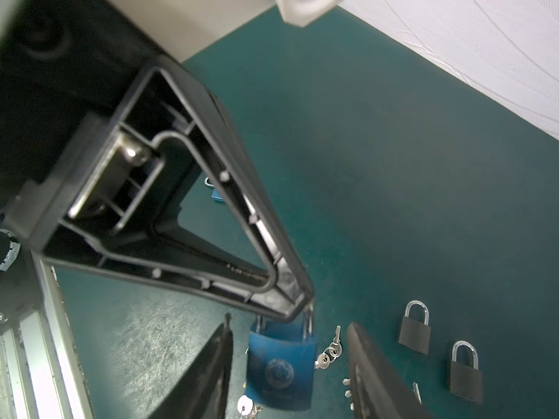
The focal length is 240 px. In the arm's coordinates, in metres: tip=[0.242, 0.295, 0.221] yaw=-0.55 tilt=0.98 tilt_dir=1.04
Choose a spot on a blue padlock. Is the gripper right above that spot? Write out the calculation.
Blue padlock: at (282, 367)
Spot straight below the gripper: (287, 336)
Gap right in the picture ~ -0.001 m
Gap up in the picture ~ -0.009 m
Picture right, in the arm's axes = (cos(yaw), sin(yaw)) = (cos(-0.55), sin(-0.55)) = (0.853, -0.523)
Picture up, in the arm's axes = (-sin(yaw), cos(yaw)) = (0.523, 0.853)
Move = gap right * picture right + gap up * picture up = -0.001 * (0.853, -0.523) + (-0.009) * (0.523, 0.853) = (-0.006, -0.007) m
New position = tip + move = (0.242, 0.295) + (-0.006, -0.007) = (0.236, 0.288) m
Distance to move = sqrt((-0.006)**2 + (-0.007)**2) = 0.009 m
Lined up (within 0.02 m)? 0.009 < 0.02, so yes
